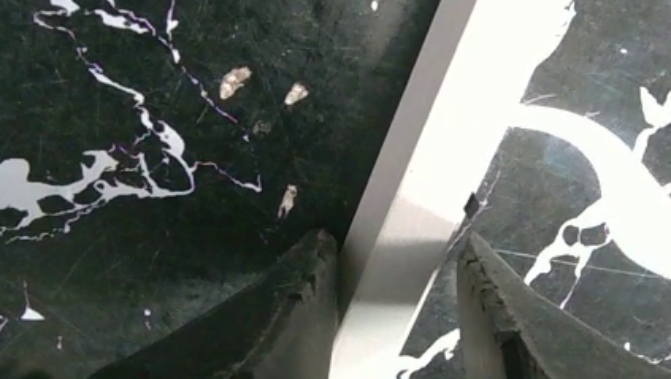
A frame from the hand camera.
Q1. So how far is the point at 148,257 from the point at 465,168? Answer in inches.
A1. Best guess: 2.7 in.

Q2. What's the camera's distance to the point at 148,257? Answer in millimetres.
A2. I'd say 144 mm.

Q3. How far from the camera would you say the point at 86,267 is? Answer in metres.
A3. The point at 86,267 sits about 0.143 m away.

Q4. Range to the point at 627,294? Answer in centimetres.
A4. The camera is 17.9 cm from the point at 627,294.

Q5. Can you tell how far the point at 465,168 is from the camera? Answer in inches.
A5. About 5.6 in from the camera.

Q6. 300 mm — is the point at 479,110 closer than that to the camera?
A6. Yes.

